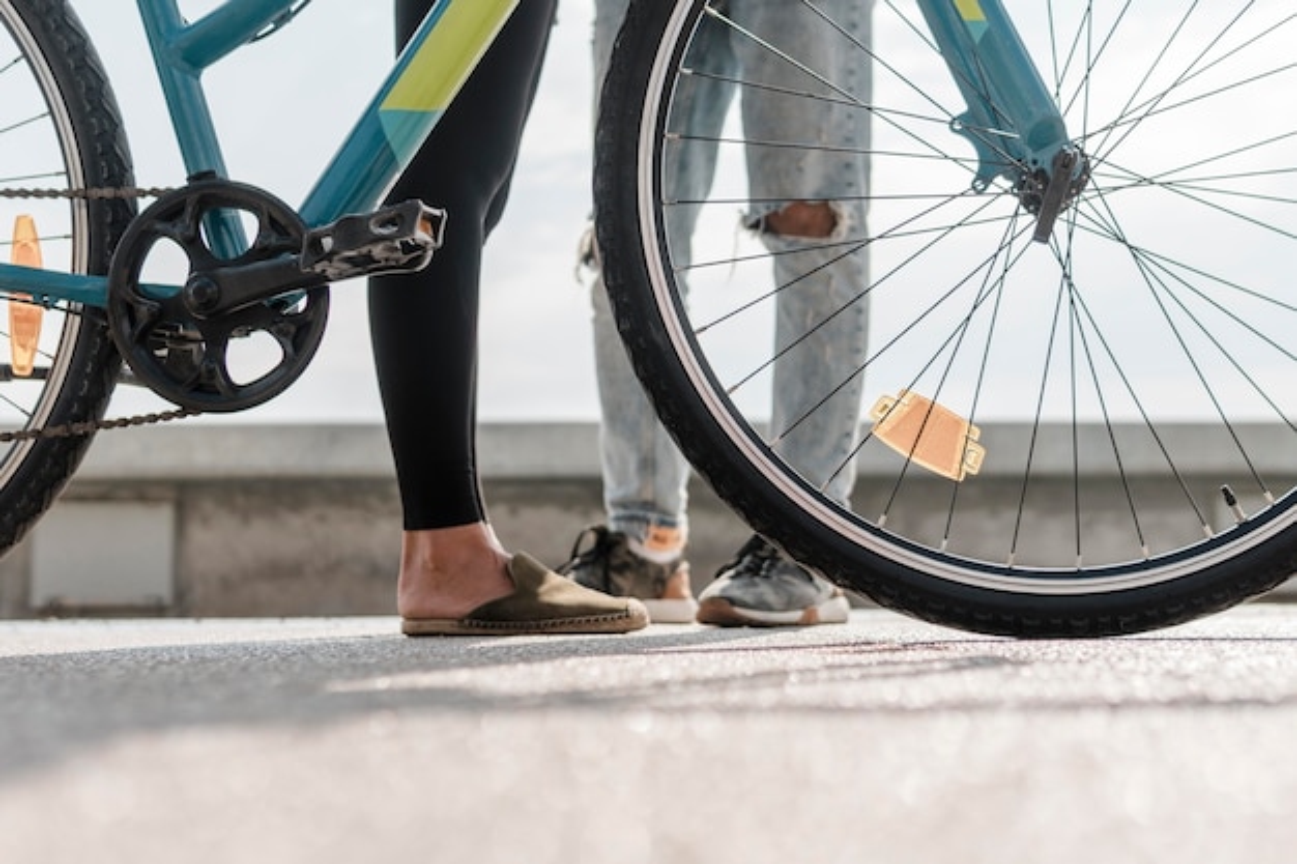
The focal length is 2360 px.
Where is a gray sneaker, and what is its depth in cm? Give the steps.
Position in the image: (769, 593)
Edges: (703, 591), (846, 599)
Apparent size = sqrt((846 - 703)^2 + (599 - 591)^2) = 143 px
Actual size ≈ 13.8 cm
Distance from the camera = focal length * actual size / apparent size = 2360 * 13.8 / 143 = 227.7 cm
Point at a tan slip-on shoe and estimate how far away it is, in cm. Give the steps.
Position in the image: (537, 610)
Edges: (402, 618), (641, 603)
Apparent size = sqrt((641 - 402)^2 + (618 - 603)^2) = 239 px
Actual size ≈ 21.0 cm
Distance from the camera = focal length * actual size / apparent size = 2360 * 21.0 / 239 = 207.4 cm
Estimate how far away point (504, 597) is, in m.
2.053
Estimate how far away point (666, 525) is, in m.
2.439
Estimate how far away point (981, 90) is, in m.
1.962
